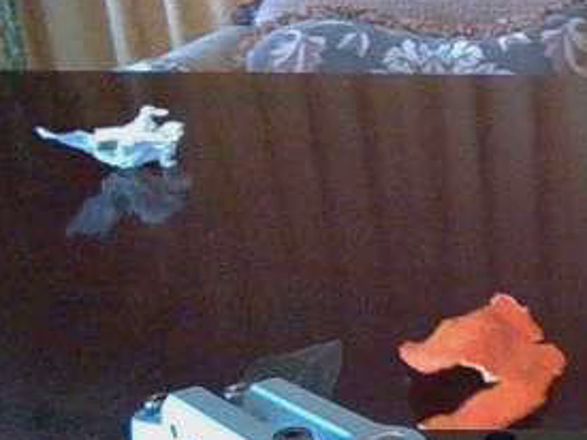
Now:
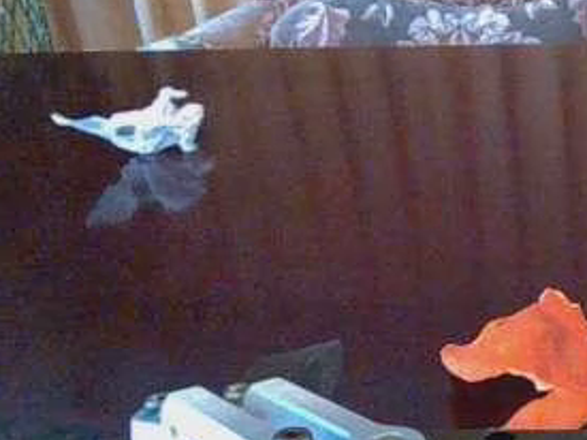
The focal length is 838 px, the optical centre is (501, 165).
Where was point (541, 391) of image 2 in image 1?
[489, 383]
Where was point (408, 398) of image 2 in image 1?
[368, 390]
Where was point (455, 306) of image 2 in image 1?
[415, 311]
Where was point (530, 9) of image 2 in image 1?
[503, 42]
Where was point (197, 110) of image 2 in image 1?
[177, 127]
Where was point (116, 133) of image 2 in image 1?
[98, 147]
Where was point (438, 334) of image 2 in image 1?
[398, 335]
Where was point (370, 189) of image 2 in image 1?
[339, 204]
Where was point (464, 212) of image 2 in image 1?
[426, 227]
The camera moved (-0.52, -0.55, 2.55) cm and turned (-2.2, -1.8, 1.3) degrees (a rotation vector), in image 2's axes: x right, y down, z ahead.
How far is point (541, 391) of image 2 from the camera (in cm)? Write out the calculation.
Match in image 1: (489, 383)
Lens distortion: small
Without the rotation = (489, 383) rotated by (2.2, 1.8, -1.3) degrees = (520, 349)
Parallax in y = 349 - 391 = -42 px
Pixels from centre = 349 - 165 = 184 px
Depth = (focal length × move down - pixels from centre × move ahead) / parallax = (838 × (-0.55) - 184 × 2.55) / (-42) = (-460.9 - 469.2) / (-42) = -930.1 / (-42) = 22.1 cm
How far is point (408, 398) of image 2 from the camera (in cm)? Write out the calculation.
Match in image 1: (368, 390)
Lens distortion: small
Without the rotation = (368, 390) rotated by (2.2, 1.8, -1.3) degrees = (401, 358)
Parallax in y = 358 - 398 = -40 px
Pixels from centre = 358 - 165 = 193 px
Depth = (focal length × move down - pixels from centre × move ahead) / parallax = (838 × (-0.55) - 193 × 2.55) / (-40) = (-460.9 - 492.15) / (-40) = -953.05 / (-40) = 23.8 cm
